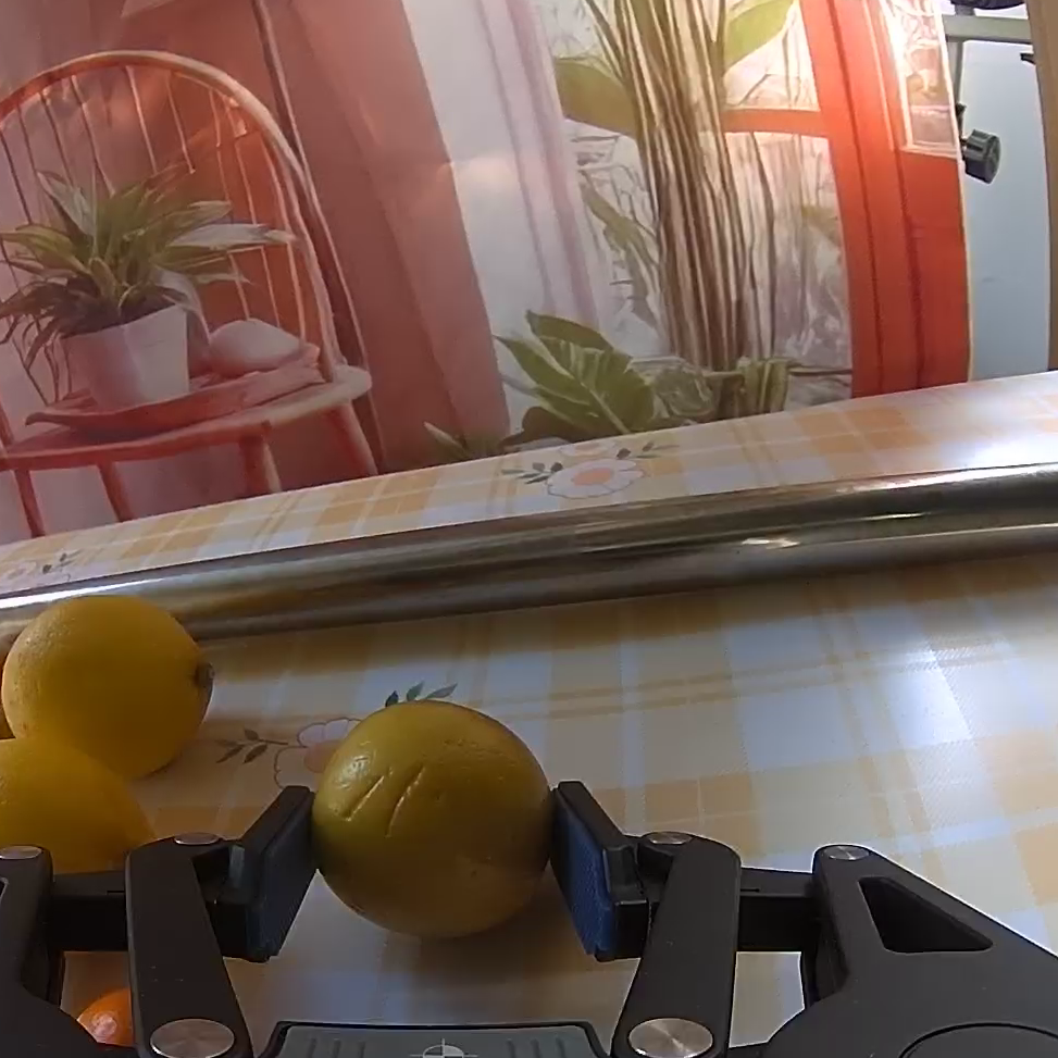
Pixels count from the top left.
Look at the lemon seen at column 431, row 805: is the yellow-green fruit seen at column 50, row 795 to its left or its right in the photo?
left

Is the lemon under 0.069 m across? Return a boolean.
true

